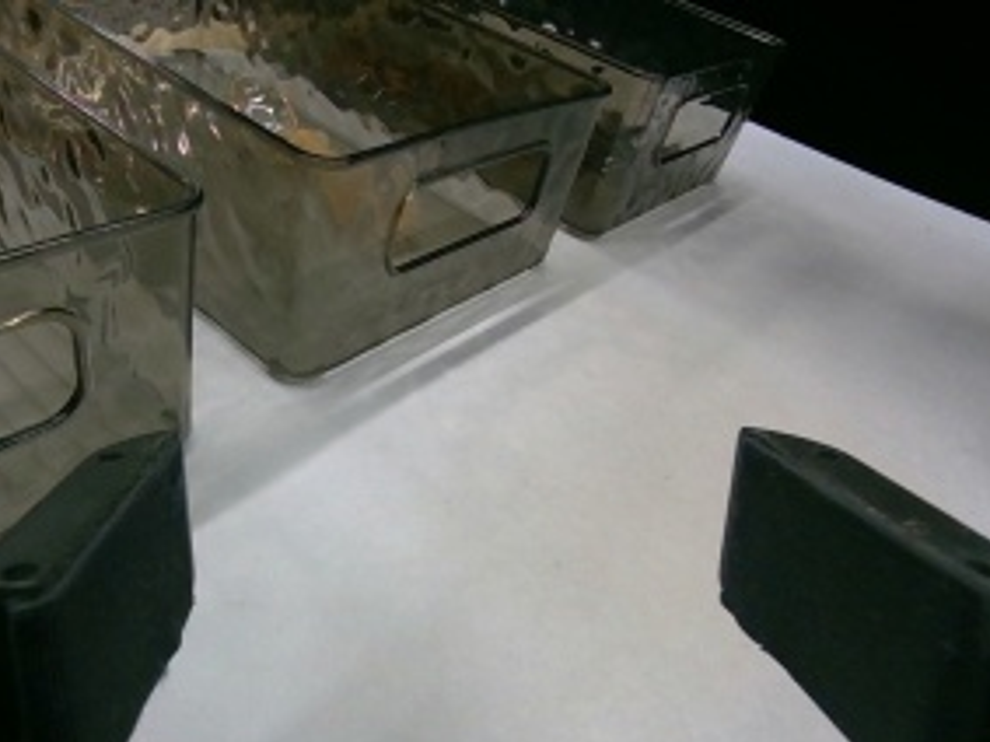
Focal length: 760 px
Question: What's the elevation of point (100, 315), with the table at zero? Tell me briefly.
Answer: Its height is 5.7cm.

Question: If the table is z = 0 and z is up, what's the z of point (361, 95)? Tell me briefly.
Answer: It's 2.6cm up.

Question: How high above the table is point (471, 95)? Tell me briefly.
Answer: Its height is 5.1cm.

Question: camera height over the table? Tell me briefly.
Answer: The camera is at 16.1cm.

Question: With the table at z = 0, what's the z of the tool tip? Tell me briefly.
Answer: The drop is 8.2cm.

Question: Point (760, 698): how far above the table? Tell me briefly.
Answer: It's 0.0cm up.

